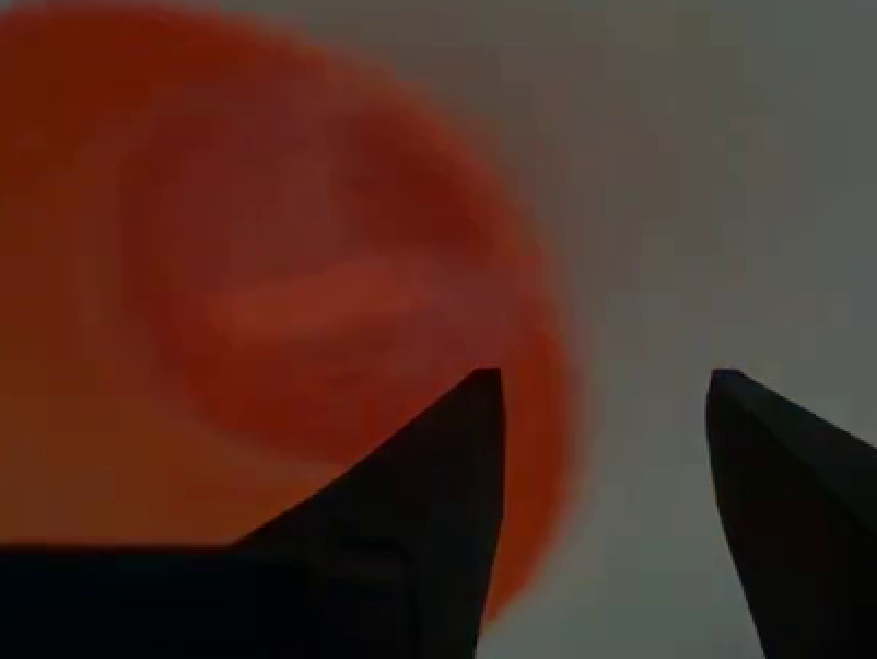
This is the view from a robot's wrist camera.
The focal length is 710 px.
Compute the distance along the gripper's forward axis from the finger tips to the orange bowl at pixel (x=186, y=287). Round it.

Roughly 4 cm.

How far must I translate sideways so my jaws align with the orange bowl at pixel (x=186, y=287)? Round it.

Left by 8 cm.

